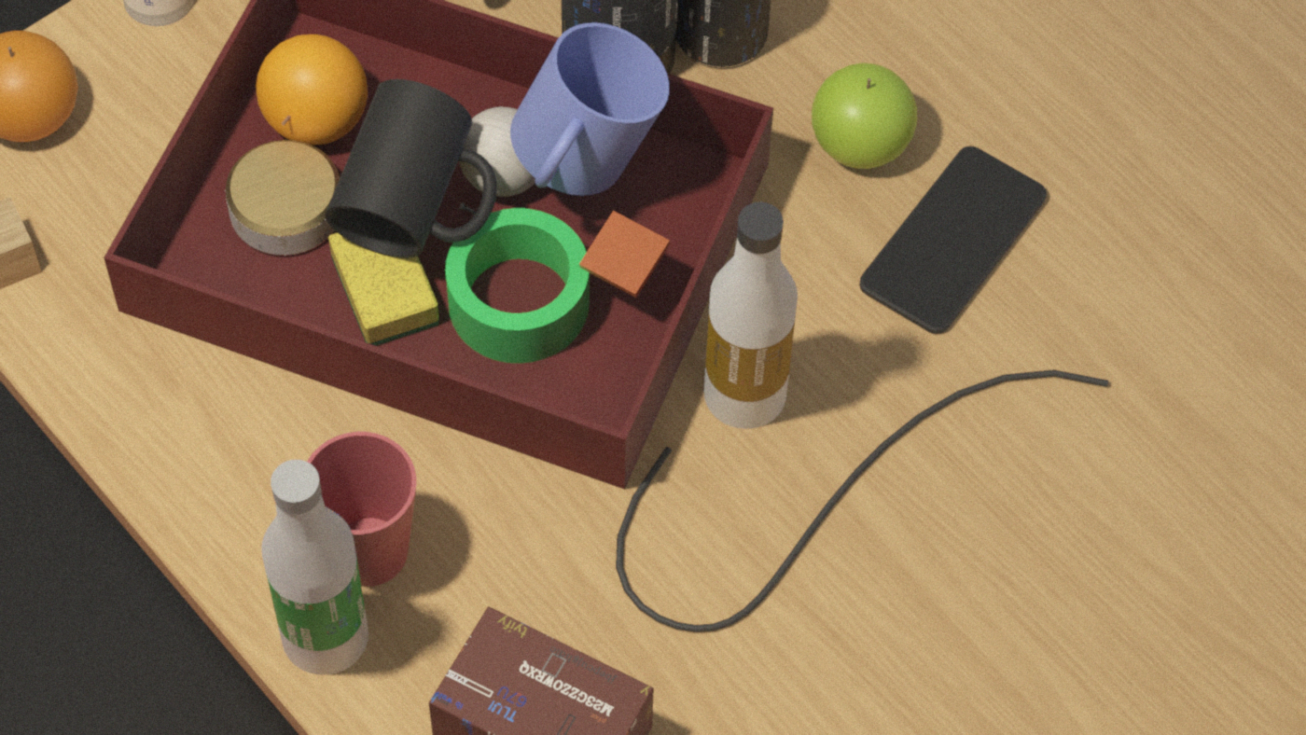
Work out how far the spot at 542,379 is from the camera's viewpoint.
approx. 2.12 metres
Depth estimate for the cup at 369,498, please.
approx. 2.04 metres
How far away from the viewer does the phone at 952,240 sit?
approx. 2.17 metres
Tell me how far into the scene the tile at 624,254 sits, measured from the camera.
approx. 2.10 metres
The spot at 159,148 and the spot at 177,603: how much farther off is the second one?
approx. 0.59 metres
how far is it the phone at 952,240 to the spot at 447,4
approx. 0.42 metres
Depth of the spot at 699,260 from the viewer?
approx. 2.08 metres
